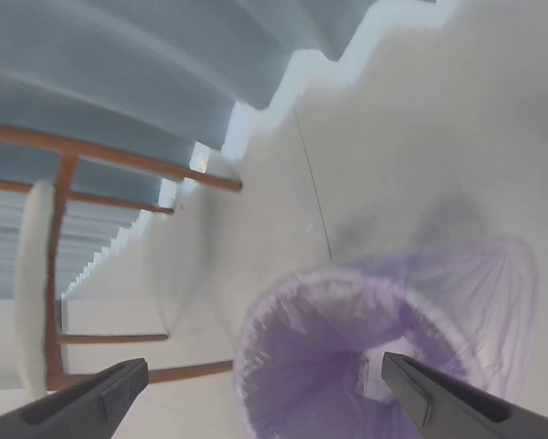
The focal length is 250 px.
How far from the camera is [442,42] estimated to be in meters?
0.353

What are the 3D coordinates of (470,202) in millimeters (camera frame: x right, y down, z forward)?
(284, -29, 315)

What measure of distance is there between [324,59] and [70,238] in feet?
4.232

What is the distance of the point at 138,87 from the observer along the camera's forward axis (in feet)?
1.496

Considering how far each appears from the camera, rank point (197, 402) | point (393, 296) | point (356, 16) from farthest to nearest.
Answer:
point (197, 402), point (356, 16), point (393, 296)

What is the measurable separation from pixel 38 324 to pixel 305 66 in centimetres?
69.3

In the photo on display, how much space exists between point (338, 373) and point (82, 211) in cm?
100.0

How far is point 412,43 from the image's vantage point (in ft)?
1.274

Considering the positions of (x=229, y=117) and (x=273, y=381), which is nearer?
(x=273, y=381)

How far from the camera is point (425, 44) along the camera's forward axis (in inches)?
14.68

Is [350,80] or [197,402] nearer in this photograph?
[350,80]

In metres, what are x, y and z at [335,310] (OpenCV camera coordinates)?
(0.050, 0.072, 0.194)

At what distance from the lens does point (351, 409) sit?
23.4 centimetres

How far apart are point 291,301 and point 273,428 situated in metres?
0.137

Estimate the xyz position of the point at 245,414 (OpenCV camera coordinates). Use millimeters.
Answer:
(-28, 198, 217)

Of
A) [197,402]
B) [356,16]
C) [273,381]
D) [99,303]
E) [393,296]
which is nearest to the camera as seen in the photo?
[393,296]

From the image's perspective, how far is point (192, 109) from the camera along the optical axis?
0.560 m

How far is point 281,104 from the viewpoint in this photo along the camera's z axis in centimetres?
57.7

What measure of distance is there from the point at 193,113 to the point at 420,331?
1.986 ft

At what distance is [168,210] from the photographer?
2.710ft

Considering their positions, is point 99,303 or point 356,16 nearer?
point 356,16

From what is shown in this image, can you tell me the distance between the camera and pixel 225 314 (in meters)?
0.600

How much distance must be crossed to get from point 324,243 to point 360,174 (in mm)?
139
